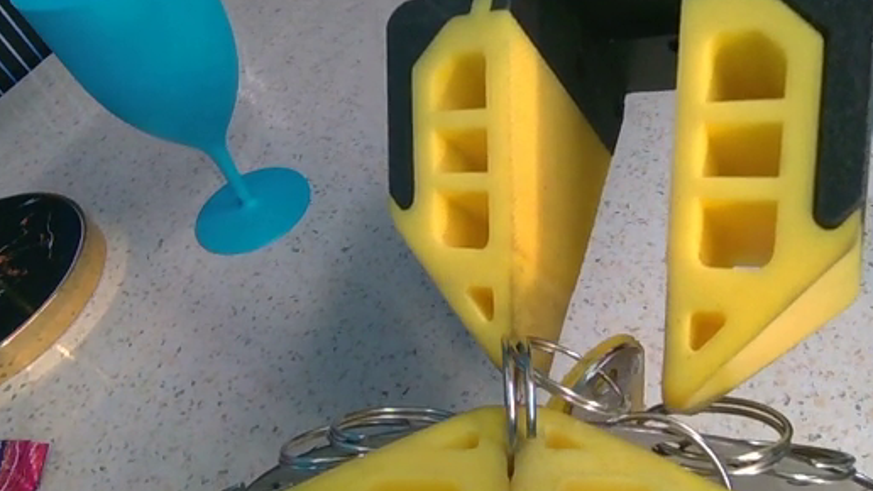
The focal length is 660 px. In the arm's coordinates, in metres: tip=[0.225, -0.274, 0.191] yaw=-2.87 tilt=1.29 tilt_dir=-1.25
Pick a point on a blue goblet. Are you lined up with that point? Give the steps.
Blue goblet: pixel (127, 9)
Going straight down, the gripper lands: below the picture
Error right in the picture: about -0.170 m
Error up in the picture: about 0.212 m
Picture right, in the arm's axes = (cos(yaw), sin(yaw)) = (cos(-2.87), sin(-2.87)) = (-0.963, -0.268)
Picture up, in the arm's axes = (-sin(yaw), cos(yaw)) = (0.268, -0.963)
Move = error right * picture right + error up * picture up = -0.170 * (-0.963, -0.268) + 0.212 * (0.268, -0.963) = (0.221, -0.159) m
Goal = tip + move = (0.225, -0.274) + (0.221, -0.159) = (0.446, -0.433) m
Length of the move = sqrt(0.221^2 + (-0.159)^2) = 0.272 m
Lined up (within 0.02 m)? 0.272 >= 0.02, so no
